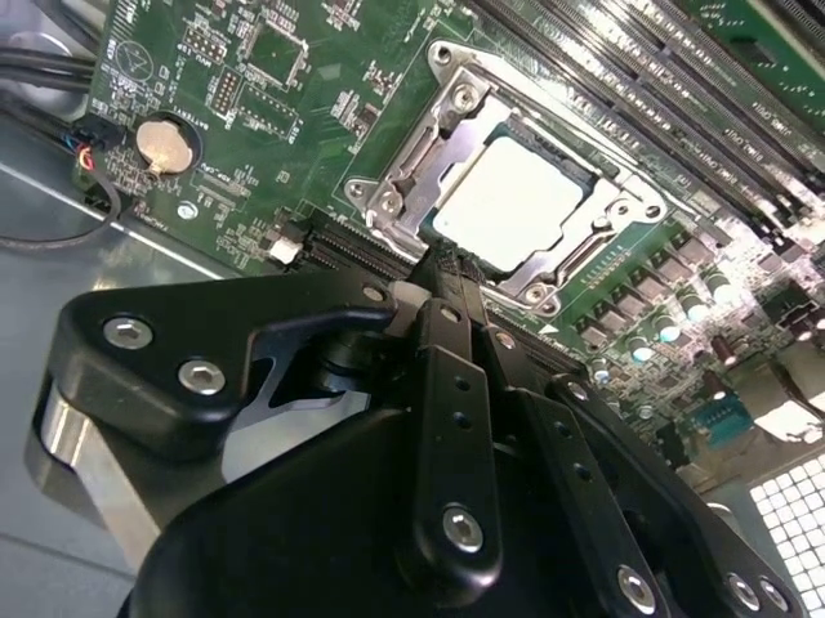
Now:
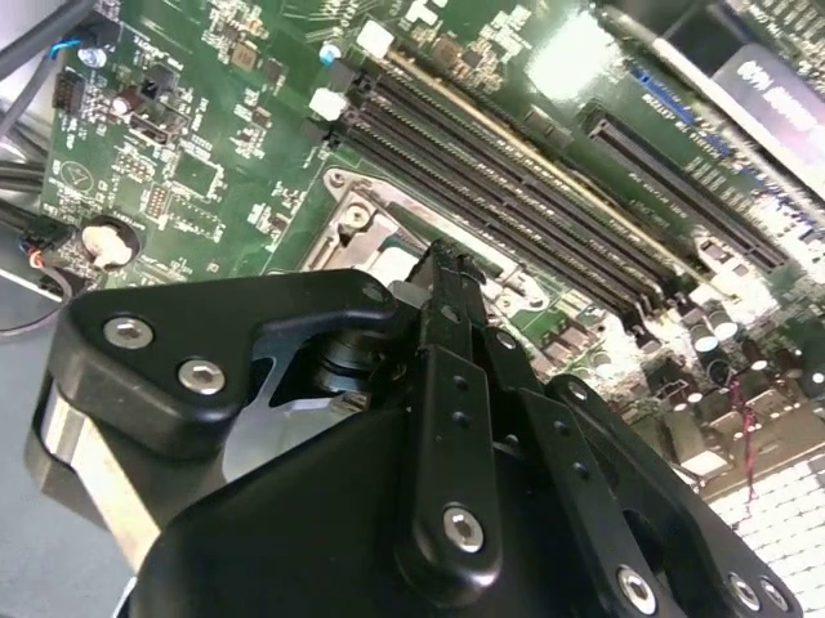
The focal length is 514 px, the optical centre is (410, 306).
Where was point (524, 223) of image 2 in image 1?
[654, 107]
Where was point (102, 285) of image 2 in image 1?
[152, 204]
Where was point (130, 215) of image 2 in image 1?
[193, 111]
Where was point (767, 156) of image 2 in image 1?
out of view
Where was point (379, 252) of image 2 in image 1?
[485, 146]
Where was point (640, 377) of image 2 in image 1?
[753, 307]
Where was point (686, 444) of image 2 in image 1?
[811, 380]
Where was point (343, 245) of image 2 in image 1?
[443, 138]
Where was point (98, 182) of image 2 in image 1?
[159, 67]
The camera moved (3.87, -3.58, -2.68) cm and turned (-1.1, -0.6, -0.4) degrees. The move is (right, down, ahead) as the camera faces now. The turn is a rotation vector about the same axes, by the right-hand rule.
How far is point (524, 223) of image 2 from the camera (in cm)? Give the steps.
Match in image 1: (654, 107)
Lens distortion: small
Corrected for the turn = (654, 107) rotated by (1.1, 0.6, 0.4) degrees = (664, 96)
Parallax in x = 664 - 524 = 140 px
Pixels from centre = 664 - 410 = 254 px
Depth = (focal length · move right - pixels from centre · move ahead) / parallax = (514 · 3.87 - 254 · (-2.68)) / 140 = (1989.18 - (-680.72)) / 140 = 2669.9 / 140 = 19.1 cm
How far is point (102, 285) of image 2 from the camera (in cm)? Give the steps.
Match in image 1: (152, 204)
Lens distortion: small
Corrected for the turn = (152, 204) rotated by (1.1, 0.6, 0.4) degrees = (158, 192)
Parallax in y = 192 - 285 = -93 px
Pixels from centre = 192 - 306 = -114 px
Depth = (focal length · move down - pixels from centre · move ahead) / parallax = (514 · (-3.58) - (-114) · (-2.68)) / (-93) = (-1840.12 - 305.52) / (-93) = -2145.64 / (-93) = 23.1 cm
